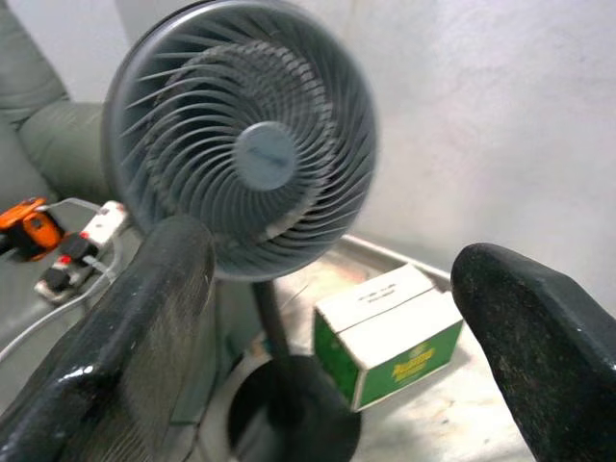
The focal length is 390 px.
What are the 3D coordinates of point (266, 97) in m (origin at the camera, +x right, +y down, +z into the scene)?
(-0.040, -0.120, 0.344)

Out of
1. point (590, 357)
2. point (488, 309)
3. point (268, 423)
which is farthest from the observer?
point (268, 423)

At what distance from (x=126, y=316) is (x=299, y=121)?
1.076 feet

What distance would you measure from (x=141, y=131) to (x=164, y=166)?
32 millimetres

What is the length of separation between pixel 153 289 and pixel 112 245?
690mm

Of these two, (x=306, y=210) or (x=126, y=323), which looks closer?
(x=126, y=323)

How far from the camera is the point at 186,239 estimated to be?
0.086 metres

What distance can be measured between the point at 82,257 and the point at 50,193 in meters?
0.376

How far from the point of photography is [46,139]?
2.880 ft

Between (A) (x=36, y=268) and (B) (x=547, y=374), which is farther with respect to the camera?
(A) (x=36, y=268)

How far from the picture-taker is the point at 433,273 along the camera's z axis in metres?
1.070

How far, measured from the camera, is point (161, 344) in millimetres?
67

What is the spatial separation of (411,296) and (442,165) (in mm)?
312

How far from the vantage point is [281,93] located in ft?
1.150

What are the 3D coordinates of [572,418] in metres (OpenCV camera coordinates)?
(0.042, 0.030, 0.062)

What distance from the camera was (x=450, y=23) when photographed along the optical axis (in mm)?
728

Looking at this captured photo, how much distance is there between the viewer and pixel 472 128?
2.666 ft

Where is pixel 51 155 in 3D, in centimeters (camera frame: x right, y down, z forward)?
(-58.7, -17.7, 87.3)

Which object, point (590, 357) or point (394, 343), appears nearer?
point (590, 357)

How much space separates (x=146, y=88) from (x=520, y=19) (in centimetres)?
66.0

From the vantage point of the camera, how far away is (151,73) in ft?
0.975

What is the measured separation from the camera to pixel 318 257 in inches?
16.28

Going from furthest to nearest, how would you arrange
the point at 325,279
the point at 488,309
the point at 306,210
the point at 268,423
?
the point at 325,279
the point at 268,423
the point at 306,210
the point at 488,309
